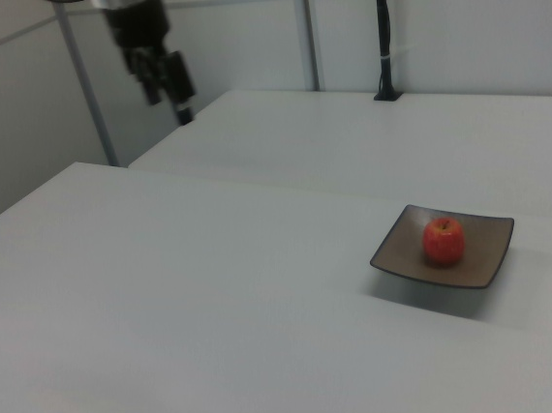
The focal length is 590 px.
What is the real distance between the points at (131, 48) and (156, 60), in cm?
3.3
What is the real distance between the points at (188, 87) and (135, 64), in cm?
9.2
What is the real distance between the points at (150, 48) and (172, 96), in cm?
6.4
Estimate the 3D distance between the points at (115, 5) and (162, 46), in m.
0.076
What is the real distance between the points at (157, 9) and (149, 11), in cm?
1.3
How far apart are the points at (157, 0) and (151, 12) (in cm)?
1.8
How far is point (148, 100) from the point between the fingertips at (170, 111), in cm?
4.6
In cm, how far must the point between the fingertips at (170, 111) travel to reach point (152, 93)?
4.6
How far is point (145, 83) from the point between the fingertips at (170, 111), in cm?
5.6
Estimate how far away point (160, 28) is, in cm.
72.8
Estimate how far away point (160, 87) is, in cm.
76.0
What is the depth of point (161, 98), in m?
0.860
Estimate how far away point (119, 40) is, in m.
0.728
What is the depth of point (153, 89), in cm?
84.7
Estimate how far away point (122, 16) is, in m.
0.703
